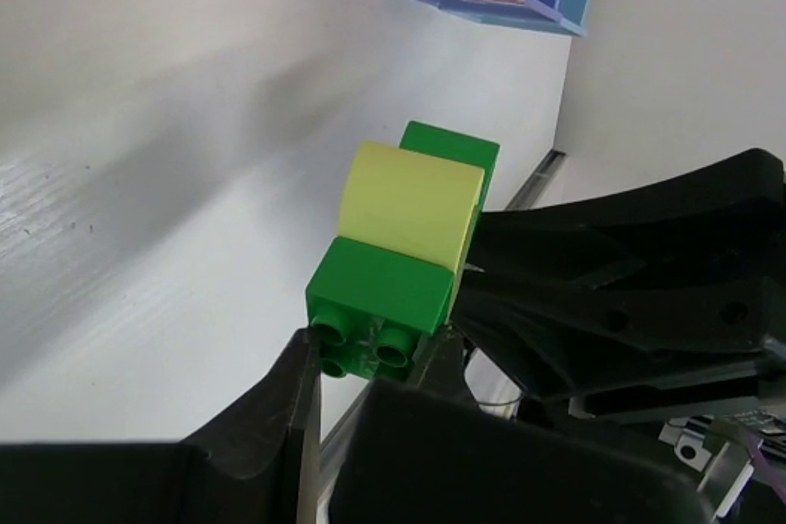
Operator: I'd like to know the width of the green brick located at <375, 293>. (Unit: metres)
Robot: Looks like 0.031 meters.
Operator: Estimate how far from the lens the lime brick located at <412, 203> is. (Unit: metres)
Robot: It's 0.142 meters away.
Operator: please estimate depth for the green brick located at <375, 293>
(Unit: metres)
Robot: Maybe 0.138 meters.
